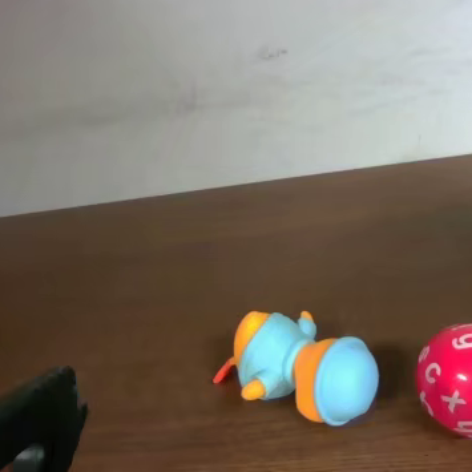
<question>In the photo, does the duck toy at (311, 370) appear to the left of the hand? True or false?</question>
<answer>False</answer>
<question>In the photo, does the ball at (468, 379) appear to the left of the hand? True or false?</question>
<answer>False</answer>
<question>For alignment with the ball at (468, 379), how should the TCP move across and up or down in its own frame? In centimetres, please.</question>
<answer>Right: 9.5 centimetres; down: 9.8 centimetres</answer>
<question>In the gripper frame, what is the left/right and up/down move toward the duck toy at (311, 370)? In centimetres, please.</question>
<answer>Right: 1.3 centimetres; down: 11.7 centimetres</answer>
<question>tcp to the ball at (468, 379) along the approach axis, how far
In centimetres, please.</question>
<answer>10.1 centimetres</answer>
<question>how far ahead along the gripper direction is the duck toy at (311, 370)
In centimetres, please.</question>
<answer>12.8 centimetres</answer>
